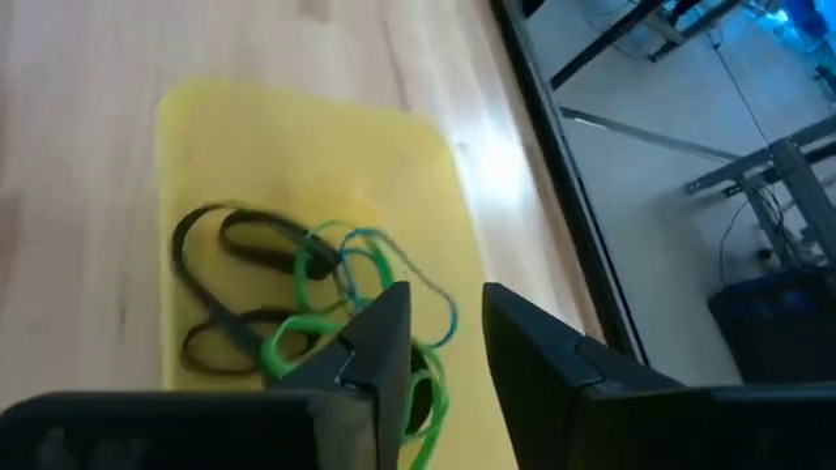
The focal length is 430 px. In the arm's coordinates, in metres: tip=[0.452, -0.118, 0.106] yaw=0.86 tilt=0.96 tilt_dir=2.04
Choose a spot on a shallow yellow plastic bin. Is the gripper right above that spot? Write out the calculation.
Shallow yellow plastic bin: at (318, 158)
Where the gripper would land: (317, 377)
Offset right in the image ≈ -0.016 m
Offset up in the image ≈ 0.121 m
Image right, in the arm's axes = (cos(yaw), sin(yaw)) = (cos(0.86), sin(0.86)) = (0.652, 0.758)
Image up, in the arm's axes = (-sin(yaw), cos(yaw)) = (-0.758, 0.652)
Move = offset right * image right + offset up * image up = -0.016 * (0.652, 0.758) + 0.121 * (-0.758, 0.652) = (-0.102, 0.067) m
Target = tip + move = (0.452, -0.118) + (-0.102, 0.067) = (0.350, -0.051) m
Distance to move = sqrt((-0.102)^2 + 0.067^2) = 0.122 m
Lined up (within 0.02 m)? 0.122 >= 0.02, so no
